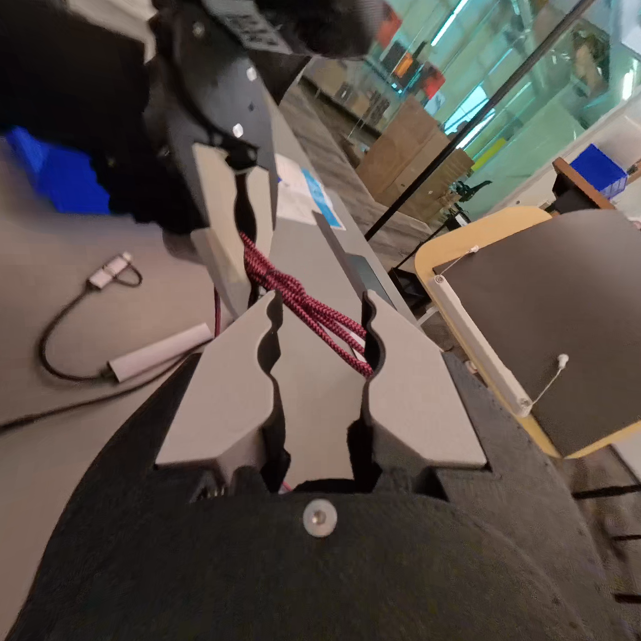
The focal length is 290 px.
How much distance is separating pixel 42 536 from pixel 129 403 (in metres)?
0.099

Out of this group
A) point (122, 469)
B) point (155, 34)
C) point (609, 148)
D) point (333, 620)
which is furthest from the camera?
point (609, 148)

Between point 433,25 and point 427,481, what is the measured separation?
6.619 metres

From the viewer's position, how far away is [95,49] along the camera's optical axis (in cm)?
14.1

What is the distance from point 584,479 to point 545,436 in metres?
3.231

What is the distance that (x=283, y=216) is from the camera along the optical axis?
0.609 metres

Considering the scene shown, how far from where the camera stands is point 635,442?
126.77 inches

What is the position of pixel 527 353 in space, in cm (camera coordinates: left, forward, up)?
(-27.3, 37.6, -4.4)

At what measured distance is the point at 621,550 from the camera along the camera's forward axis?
7.105 feet

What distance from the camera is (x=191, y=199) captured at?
0.145 meters

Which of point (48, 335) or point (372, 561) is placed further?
point (48, 335)

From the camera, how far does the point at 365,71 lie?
14.999 ft

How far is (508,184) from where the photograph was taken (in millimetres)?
3808

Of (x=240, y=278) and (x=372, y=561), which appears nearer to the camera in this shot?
(x=372, y=561)

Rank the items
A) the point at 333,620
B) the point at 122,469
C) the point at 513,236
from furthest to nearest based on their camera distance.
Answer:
1. the point at 513,236
2. the point at 122,469
3. the point at 333,620

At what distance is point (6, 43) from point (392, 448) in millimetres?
247

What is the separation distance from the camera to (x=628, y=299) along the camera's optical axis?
40.0cm

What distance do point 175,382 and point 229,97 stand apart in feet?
0.530

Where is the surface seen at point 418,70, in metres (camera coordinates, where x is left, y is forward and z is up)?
(-1.589, 4.612, 4.055)

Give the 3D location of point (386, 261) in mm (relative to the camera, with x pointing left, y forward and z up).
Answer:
(-602, 2631, 547)

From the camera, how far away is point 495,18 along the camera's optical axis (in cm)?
422.7

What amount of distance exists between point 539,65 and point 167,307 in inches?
220.22

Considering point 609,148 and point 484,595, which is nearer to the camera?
point 484,595
